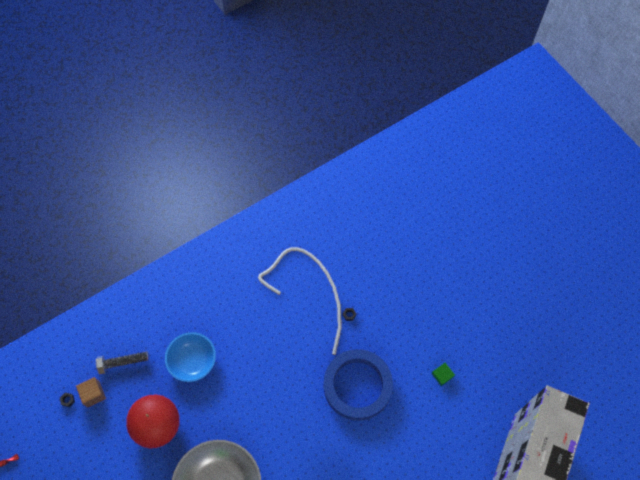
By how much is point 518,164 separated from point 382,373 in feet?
1.510

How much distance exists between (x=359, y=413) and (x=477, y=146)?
0.530 metres

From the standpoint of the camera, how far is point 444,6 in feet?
7.535

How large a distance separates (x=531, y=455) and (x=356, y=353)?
321mm

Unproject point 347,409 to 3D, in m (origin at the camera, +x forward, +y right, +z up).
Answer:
(1.153, 0.041, -0.255)

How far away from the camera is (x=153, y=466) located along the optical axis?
3.750ft

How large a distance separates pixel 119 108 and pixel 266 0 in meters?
0.558

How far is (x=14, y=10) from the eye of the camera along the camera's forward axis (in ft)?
7.539

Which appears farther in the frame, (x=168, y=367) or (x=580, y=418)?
(x=168, y=367)

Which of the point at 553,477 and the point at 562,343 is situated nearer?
the point at 553,477

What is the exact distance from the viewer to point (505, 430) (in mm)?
1163

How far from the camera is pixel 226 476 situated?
1133mm

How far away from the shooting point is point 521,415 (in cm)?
110.7

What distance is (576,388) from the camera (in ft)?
3.900

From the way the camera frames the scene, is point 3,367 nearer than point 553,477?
No

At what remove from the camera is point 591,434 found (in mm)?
1160

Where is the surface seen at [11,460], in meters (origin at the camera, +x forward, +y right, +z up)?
(1.140, -0.459, -0.328)

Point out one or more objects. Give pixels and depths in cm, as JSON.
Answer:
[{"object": "bolt", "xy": [120, 361], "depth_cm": 119.1}, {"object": "block", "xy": [443, 374], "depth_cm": 118.5}]
